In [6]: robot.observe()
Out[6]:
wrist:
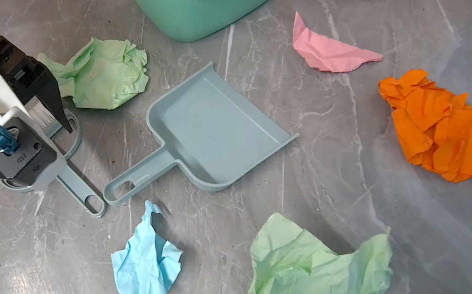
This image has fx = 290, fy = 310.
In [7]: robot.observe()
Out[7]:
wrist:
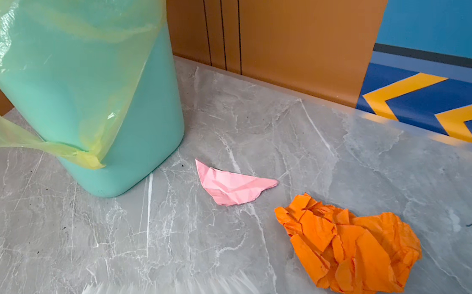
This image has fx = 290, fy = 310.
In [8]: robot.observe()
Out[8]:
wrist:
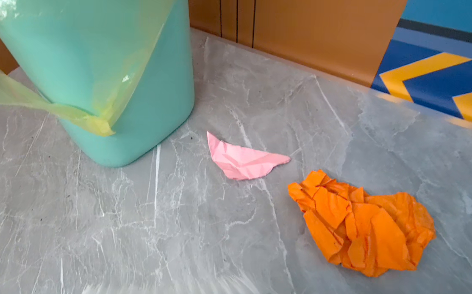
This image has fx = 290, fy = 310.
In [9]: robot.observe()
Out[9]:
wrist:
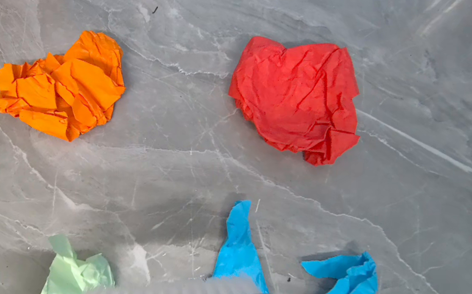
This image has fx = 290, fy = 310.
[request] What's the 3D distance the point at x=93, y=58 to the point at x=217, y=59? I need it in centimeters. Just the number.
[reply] 12.1
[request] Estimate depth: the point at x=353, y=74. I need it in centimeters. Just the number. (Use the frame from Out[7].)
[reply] 46.6
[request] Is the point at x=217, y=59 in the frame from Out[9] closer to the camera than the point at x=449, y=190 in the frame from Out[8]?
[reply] yes
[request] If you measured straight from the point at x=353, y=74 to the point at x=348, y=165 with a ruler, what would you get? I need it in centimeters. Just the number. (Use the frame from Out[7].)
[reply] 14.0
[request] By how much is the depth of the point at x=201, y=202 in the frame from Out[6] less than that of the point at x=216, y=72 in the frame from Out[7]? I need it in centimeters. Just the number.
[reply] 27.5
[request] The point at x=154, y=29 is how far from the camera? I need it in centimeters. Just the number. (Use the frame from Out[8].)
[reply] 27.1
